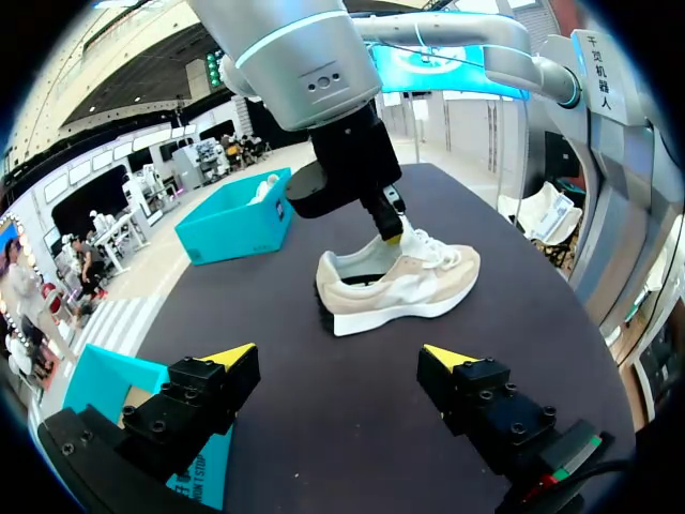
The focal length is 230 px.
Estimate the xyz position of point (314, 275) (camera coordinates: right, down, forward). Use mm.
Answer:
(-54, 27, 466)

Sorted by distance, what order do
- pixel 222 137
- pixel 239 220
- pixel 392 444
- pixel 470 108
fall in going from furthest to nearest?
1. pixel 222 137
2. pixel 470 108
3. pixel 239 220
4. pixel 392 444

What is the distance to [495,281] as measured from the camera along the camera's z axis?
36.0 cm

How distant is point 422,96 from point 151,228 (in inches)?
306.90

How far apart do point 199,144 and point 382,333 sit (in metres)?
8.340

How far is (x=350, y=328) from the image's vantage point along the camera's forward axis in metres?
0.324

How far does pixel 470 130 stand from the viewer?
10.748 ft

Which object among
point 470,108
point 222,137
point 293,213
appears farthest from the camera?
point 222,137

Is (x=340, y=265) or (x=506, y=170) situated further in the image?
(x=506, y=170)

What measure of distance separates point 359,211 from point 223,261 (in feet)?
1.399

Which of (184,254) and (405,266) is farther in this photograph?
(184,254)

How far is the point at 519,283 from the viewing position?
33.9cm

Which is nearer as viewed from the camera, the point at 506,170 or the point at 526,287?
the point at 526,287

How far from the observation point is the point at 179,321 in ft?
1.346

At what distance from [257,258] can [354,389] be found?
415mm

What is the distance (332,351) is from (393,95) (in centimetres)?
814.8

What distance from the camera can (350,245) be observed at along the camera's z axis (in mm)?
532

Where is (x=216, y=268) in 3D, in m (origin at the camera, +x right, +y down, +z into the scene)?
(-0.340, 0.015, 0.560)

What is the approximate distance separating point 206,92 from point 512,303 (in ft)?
31.446

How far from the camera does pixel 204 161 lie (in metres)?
5.963

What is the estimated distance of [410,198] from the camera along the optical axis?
69.4 centimetres

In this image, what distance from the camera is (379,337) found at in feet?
1.062

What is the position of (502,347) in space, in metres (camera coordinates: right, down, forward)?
(0.242, 0.126, 0.256)
